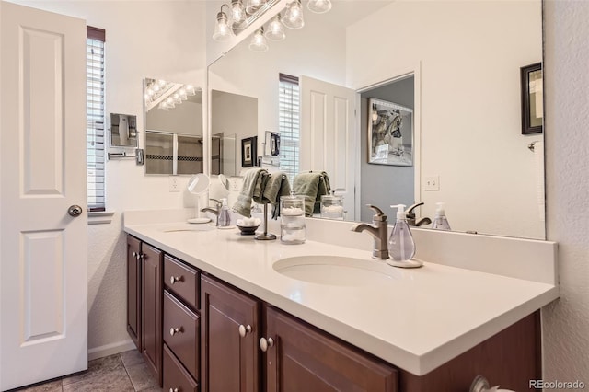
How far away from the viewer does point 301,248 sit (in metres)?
1.30

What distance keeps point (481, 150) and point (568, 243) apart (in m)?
0.33

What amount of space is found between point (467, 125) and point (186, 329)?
1.20m

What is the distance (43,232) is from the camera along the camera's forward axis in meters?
1.72

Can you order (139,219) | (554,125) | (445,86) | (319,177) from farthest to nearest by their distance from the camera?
1. (139,219)
2. (319,177)
3. (445,86)
4. (554,125)

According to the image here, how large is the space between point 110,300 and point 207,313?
54.4 inches

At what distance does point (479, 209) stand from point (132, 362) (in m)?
2.07

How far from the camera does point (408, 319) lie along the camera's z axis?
582 millimetres

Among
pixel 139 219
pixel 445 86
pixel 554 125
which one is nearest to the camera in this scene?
pixel 554 125

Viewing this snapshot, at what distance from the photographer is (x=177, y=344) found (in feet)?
4.33

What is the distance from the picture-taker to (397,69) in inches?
47.3

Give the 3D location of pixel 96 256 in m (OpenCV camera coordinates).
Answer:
(-1.24, 0.38, 2.04)

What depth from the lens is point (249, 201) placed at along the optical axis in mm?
1592

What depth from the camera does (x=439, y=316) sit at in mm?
599

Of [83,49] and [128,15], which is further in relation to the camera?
[128,15]

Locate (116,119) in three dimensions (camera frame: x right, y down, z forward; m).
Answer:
(-1.13, -0.49, 2.07)

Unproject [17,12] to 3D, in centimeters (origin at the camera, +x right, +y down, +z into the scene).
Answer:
(-138, -92, 163)

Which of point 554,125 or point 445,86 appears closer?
point 554,125

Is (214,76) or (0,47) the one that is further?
(214,76)

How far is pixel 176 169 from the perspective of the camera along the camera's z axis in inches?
91.4

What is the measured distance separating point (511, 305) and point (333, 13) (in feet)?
4.60

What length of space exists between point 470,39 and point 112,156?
200cm

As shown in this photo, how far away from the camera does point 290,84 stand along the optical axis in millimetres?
1772
